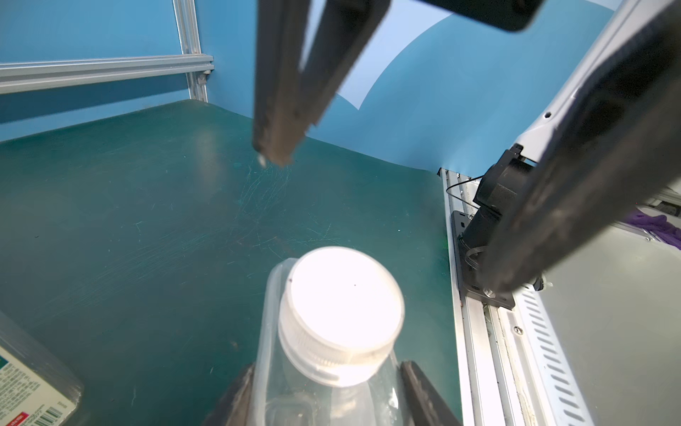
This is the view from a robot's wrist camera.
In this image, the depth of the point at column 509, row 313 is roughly 299 mm.
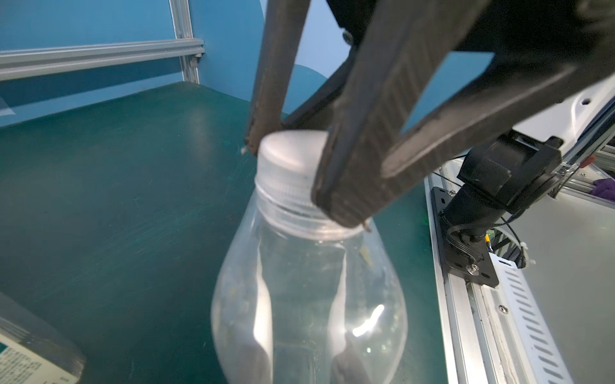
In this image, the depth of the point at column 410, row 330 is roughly 224 mm.
